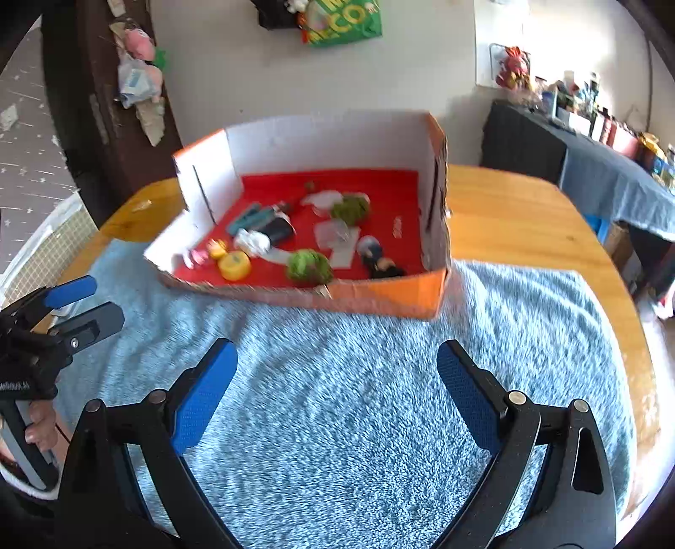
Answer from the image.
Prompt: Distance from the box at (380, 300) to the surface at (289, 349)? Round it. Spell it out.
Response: Eight centimetres.

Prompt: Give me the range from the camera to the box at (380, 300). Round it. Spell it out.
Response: Eighteen centimetres.

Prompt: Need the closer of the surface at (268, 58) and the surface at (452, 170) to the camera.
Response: The surface at (452, 170).

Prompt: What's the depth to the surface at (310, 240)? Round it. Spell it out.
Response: Twenty-seven centimetres.

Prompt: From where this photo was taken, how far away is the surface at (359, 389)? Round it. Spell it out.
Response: Sixteen centimetres.

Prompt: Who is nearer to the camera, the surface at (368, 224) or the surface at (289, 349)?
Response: The surface at (289, 349).

